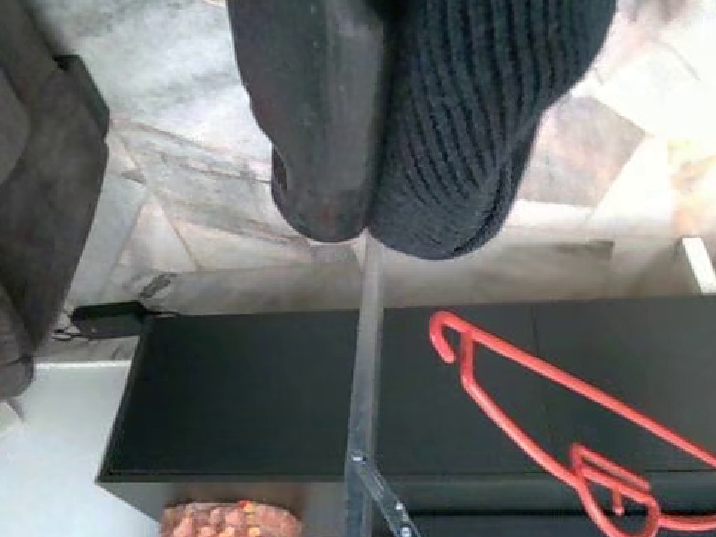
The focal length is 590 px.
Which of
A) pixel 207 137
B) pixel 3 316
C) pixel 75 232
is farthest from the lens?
pixel 207 137

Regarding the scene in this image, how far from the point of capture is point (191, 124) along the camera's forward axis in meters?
1.07

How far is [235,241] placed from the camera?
4.364ft

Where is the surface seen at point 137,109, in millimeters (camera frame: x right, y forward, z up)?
(-389, 1047, 281)

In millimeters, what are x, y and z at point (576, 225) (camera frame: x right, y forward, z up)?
(459, 1248, 90)

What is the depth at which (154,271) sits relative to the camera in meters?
1.43

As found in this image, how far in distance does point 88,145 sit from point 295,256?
0.54 meters

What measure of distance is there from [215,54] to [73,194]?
31.2cm

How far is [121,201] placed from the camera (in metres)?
1.24

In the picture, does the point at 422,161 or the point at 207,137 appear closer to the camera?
the point at 422,161

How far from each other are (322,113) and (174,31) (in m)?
0.95

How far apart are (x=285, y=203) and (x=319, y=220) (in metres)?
0.01

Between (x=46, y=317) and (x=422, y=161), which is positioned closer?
(x=422, y=161)

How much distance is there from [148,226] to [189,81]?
1.363 feet

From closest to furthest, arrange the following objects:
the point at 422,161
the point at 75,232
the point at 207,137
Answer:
the point at 422,161 < the point at 75,232 < the point at 207,137

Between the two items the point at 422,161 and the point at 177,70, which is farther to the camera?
the point at 177,70

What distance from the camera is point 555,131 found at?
41.52 inches

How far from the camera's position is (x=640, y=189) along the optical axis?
116.1 centimetres

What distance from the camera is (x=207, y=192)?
1.21 m

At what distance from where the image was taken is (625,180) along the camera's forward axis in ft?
3.75

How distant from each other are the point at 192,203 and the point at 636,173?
87.9cm

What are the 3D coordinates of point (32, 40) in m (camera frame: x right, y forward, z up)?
(-0.450, 0.817, 0.314)

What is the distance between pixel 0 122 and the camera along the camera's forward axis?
27.84 inches
